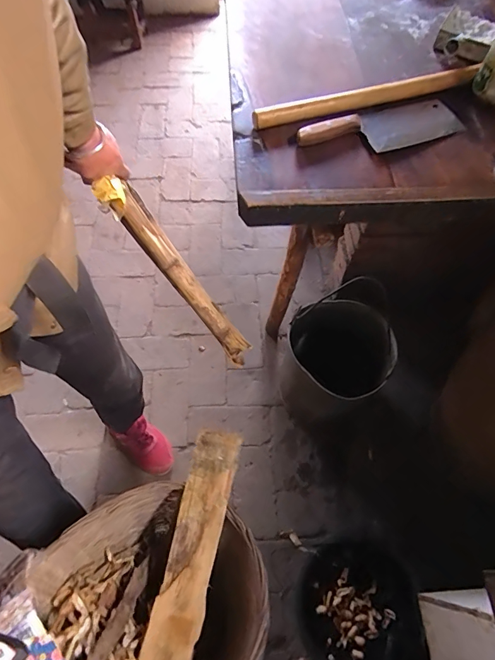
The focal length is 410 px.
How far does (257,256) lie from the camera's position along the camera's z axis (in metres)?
1.510

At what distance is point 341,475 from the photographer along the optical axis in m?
1.149

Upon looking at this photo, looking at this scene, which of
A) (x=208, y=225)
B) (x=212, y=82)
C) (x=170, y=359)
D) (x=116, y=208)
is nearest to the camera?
(x=116, y=208)

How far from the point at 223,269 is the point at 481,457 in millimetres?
980

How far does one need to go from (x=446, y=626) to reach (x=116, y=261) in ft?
4.386

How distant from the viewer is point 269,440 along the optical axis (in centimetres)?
118.6

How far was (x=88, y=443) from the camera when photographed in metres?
1.167

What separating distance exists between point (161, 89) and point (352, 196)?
183.1cm

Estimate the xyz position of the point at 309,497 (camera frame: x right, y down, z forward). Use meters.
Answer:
(0.172, 0.465, 1.124)

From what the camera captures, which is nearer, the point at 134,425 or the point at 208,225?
the point at 134,425

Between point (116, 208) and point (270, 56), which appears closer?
point (116, 208)

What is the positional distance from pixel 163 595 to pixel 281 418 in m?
0.603

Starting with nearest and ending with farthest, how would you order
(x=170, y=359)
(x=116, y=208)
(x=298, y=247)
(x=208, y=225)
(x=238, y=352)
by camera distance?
(x=116, y=208)
(x=238, y=352)
(x=298, y=247)
(x=170, y=359)
(x=208, y=225)

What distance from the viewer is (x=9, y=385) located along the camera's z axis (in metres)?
0.533

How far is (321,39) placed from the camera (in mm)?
867

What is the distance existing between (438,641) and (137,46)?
2.633m

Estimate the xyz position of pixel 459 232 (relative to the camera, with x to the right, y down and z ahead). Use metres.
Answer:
(0.378, -0.174, 0.723)

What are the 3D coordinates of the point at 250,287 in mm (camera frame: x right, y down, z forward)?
(10, -154, 1462)

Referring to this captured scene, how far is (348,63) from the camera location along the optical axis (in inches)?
32.59

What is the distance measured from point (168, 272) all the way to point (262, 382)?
0.640 meters

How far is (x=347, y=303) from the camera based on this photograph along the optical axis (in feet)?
3.406

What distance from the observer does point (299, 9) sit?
903 mm

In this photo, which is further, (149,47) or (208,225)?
(149,47)
